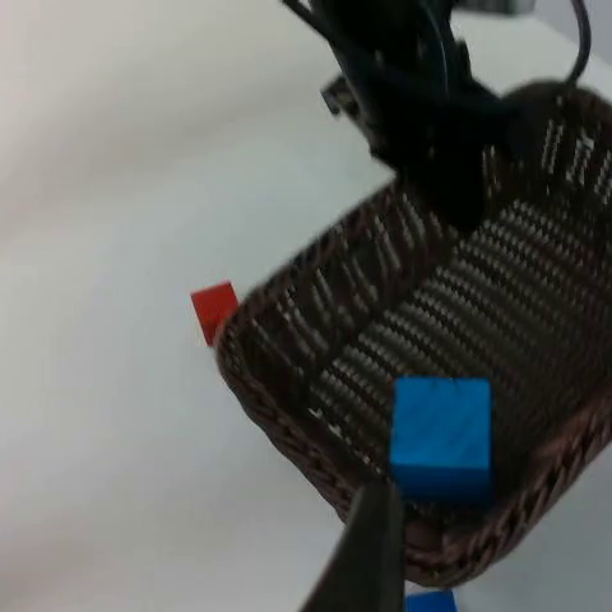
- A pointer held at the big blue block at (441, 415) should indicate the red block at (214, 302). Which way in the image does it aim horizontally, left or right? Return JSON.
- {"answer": "left"}
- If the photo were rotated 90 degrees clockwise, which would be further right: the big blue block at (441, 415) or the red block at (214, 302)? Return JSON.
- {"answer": "the red block"}
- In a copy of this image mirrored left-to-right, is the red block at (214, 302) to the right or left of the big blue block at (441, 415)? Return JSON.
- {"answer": "right"}
